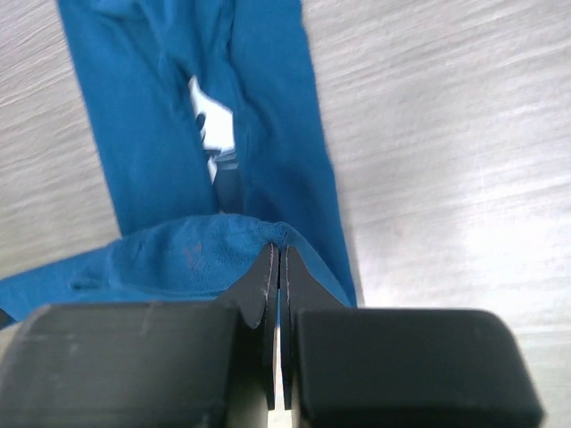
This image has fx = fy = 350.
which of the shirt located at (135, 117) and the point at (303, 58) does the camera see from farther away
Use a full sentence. Between the shirt located at (135, 117) and the point at (303, 58), the more distant from the lens is the shirt located at (135, 117).
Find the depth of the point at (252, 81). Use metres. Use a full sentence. The distance between the lens and the point at (252, 81) is 0.291m.
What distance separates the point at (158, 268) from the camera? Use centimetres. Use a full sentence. In camera coordinates, the point at (158, 268) has a depth of 20.9cm.
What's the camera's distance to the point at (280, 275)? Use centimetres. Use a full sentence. The estimated depth of the point at (280, 275) from the camera is 11.0cm.
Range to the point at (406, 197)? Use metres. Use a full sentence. The estimated depth of the point at (406, 197) from the camera is 0.272m.
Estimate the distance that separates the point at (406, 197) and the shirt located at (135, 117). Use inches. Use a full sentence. Measured point to point, the point at (406, 197) and the shirt located at (135, 117) are 10.2in apart.
